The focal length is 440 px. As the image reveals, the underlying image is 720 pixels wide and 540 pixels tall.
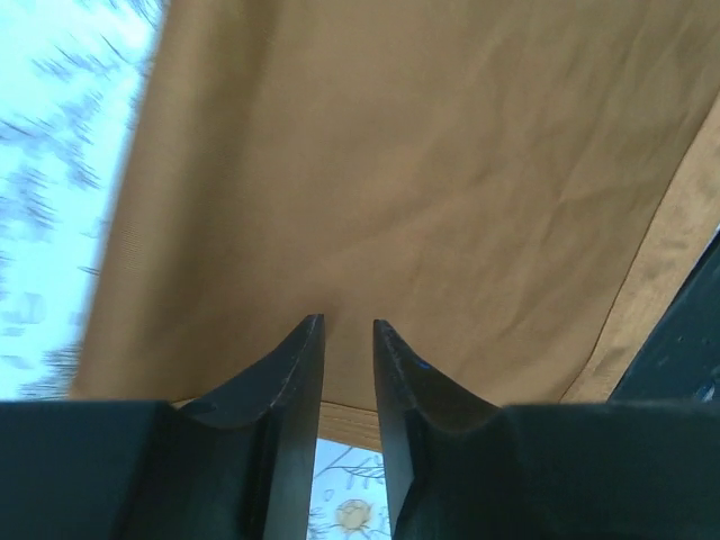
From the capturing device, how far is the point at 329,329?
0.18m

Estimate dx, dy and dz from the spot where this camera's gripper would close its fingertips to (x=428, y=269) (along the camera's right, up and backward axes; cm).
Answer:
(3.3, 2.0, -3.0)

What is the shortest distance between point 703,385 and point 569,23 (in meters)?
0.22

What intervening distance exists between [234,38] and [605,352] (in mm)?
219

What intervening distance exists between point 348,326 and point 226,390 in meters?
0.10

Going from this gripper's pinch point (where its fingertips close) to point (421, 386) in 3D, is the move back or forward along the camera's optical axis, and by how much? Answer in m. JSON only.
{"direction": "back", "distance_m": 0.063}

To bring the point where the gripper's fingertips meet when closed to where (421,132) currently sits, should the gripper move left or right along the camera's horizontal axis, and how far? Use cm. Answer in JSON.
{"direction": "right", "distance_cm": 2.7}

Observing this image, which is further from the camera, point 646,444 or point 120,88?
point 120,88

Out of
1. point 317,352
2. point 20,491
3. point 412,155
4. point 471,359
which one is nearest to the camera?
point 20,491

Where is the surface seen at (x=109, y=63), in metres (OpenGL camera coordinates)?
(-0.071, 0.062, -0.129)

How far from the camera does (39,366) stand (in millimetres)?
152

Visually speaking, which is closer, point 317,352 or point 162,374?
point 317,352

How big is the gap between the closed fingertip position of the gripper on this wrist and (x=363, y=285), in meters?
0.03

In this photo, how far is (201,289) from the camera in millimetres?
158

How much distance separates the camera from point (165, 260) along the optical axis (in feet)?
0.50

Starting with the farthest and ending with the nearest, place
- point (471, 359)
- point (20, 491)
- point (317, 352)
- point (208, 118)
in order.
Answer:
point (471, 359), point (208, 118), point (317, 352), point (20, 491)

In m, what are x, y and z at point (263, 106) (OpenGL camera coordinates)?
(-0.029, 0.055, -0.144)

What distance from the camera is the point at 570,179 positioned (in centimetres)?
18.4

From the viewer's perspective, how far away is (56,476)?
30 millimetres

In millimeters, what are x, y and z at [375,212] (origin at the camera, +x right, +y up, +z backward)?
(9, 23, -166)

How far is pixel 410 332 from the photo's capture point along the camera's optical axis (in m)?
0.19

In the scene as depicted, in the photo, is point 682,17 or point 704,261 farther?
point 704,261

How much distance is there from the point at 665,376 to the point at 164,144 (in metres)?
0.27

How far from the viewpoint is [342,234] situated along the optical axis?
165mm

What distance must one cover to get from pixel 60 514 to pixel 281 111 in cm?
13.6

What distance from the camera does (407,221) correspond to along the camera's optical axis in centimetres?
17.1

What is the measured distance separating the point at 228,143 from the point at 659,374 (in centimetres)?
25.2
